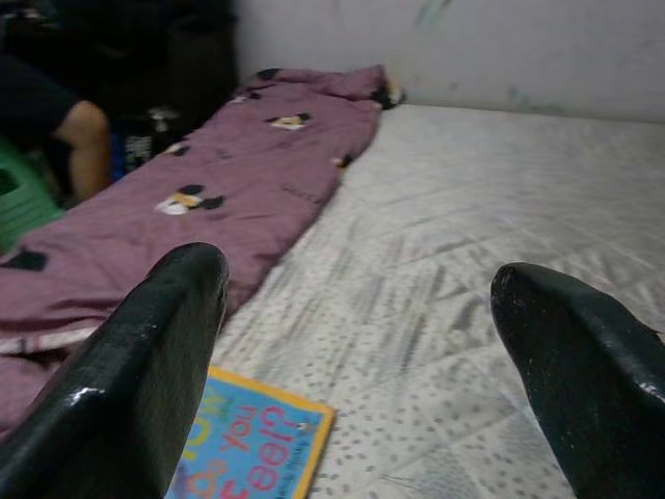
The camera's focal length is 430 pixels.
Point (427, 389) has a depth from the camera of 488mm.
Point (456, 197) is at a depth of 859mm.
Measured from the camera, point (459, 293) is 621mm away.
